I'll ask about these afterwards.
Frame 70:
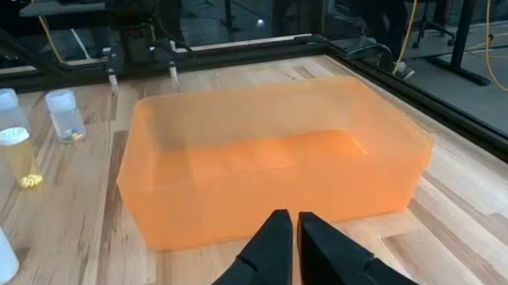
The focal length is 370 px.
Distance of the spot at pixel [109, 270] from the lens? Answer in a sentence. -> In camera coordinates, the spot at pixel [109, 270] has a depth of 28.6 centimeters.
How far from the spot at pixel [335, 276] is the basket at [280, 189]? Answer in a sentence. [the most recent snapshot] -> From the basket at [280, 189] to the spot at pixel [335, 276] it is 22.0 centimeters.
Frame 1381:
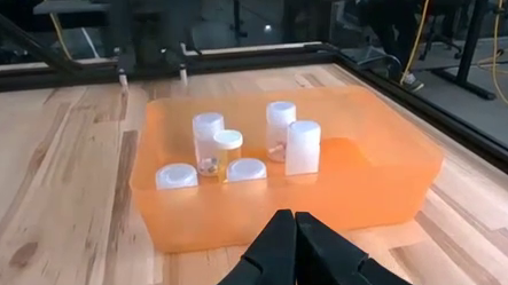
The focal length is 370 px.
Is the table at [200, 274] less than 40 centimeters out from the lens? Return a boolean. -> true
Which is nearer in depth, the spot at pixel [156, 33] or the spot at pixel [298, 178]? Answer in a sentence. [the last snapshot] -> Depth-wise, of the spot at pixel [156, 33] and the spot at pixel [298, 178], the nearer is the spot at pixel [298, 178].
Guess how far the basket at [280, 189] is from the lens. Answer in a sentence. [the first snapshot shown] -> The distance between the lens and the basket at [280, 189] is 28.6 centimeters.
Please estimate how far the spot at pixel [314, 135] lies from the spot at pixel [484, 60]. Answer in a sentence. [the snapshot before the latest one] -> The straight-line distance between the spot at pixel [314, 135] and the spot at pixel [484, 60] is 362.6 centimeters.
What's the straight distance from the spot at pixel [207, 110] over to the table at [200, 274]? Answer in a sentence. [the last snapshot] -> The real-world distance between the spot at pixel [207, 110] and the table at [200, 274] is approximately 20.2 centimeters.
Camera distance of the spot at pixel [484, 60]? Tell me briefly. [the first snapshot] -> The depth of the spot at pixel [484, 60] is 336.7 centimeters.
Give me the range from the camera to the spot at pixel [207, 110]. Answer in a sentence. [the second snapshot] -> Measured from the camera, the spot at pixel [207, 110] is 42.9 centimeters away.
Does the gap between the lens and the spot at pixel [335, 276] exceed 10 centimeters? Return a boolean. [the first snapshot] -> false
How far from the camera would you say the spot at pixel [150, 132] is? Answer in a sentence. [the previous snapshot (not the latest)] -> Looking through the camera, the spot at pixel [150, 132] is about 41.9 centimeters away.
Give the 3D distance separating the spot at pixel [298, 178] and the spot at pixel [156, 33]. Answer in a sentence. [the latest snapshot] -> The straight-line distance between the spot at pixel [298, 178] and the spot at pixel [156, 33] is 50.6 centimeters.
